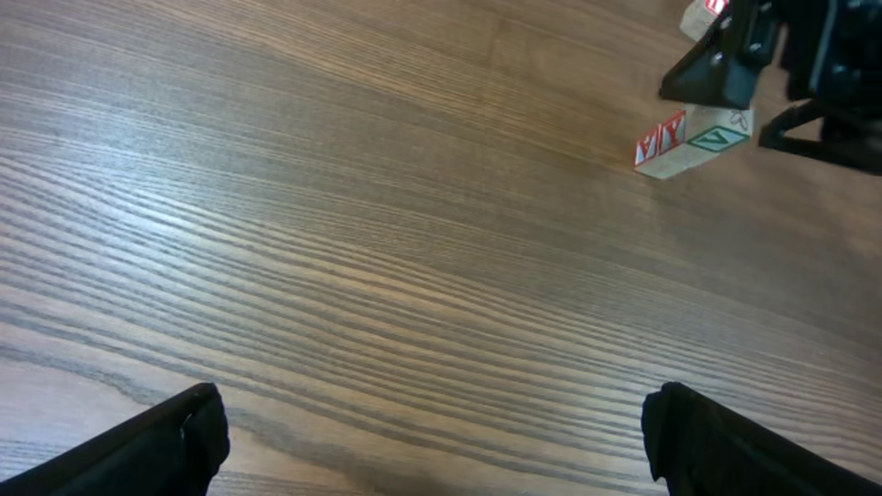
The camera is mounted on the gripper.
Query: left or right of the gripper, the tower at (x=696, y=138)?
Result: Right
Query: Ignoring left-right and up-down, how far ahead of the fingers along the gripper's pointing direction is the tower at (x=696, y=138)? Use inches.
Result: 9.6 inches
